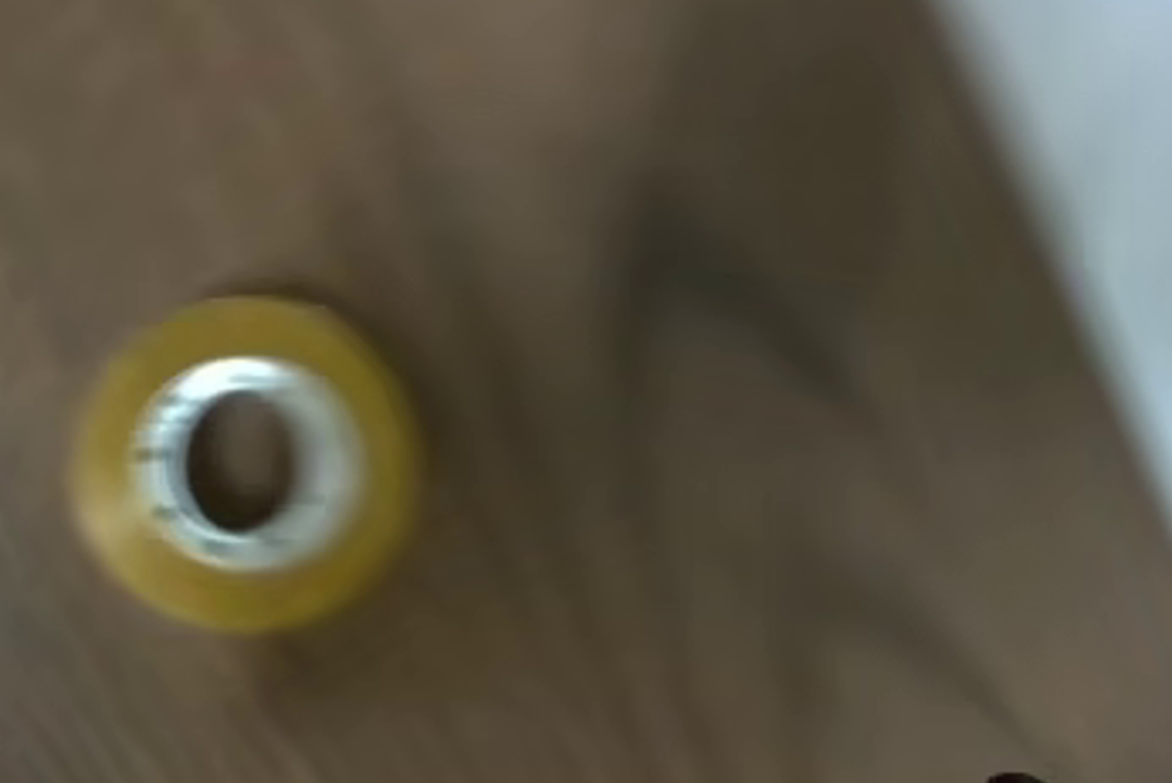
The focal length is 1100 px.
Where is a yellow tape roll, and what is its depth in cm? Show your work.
Location: (248, 581)
Edges: (72, 466), (418, 466)
Apparent size = 418 - 72 = 346 px
Physical size ≈ 5.8 cm
Distance from the camera = focal length × physical size / apparent size = 1100 × 5.8 / 346 = 18.4 cm
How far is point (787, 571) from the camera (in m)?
0.242
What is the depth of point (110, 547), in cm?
17.9
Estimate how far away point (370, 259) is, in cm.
21.1
